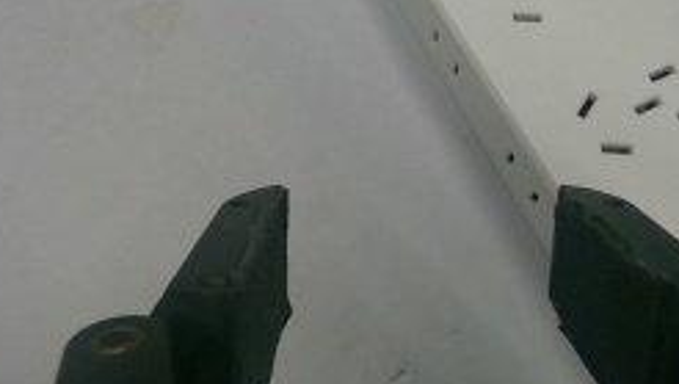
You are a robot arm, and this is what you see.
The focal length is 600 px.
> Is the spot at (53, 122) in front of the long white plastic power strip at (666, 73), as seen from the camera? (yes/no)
no
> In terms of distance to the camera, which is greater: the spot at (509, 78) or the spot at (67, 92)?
the spot at (67, 92)
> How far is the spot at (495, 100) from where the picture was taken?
approximately 15.7cm
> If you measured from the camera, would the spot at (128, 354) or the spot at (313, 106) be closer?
the spot at (128, 354)
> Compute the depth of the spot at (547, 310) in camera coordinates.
approximately 16.0cm
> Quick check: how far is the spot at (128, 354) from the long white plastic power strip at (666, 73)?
approximately 15.1cm
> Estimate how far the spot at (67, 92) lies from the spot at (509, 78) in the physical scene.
approximately 13.6cm
